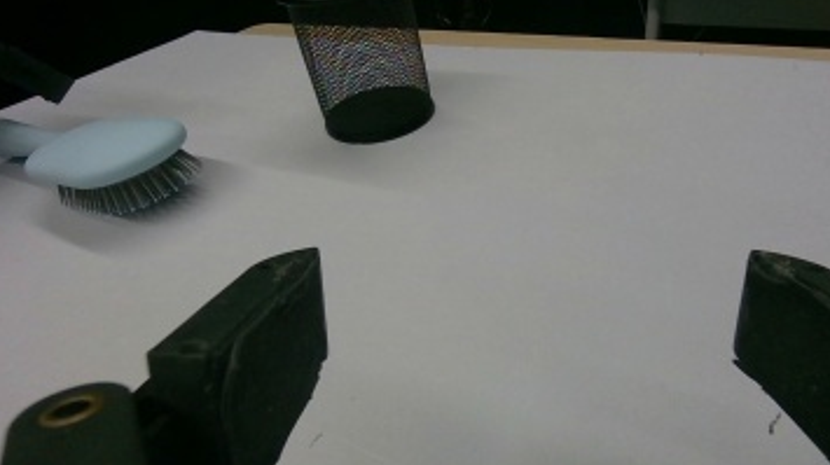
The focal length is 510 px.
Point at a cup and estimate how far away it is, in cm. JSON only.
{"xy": [349, 5], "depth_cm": 29.6}
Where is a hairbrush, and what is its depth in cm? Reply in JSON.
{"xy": [115, 164], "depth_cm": 28.2}
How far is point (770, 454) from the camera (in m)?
0.162
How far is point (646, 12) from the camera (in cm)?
158.5
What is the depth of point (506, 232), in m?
0.264
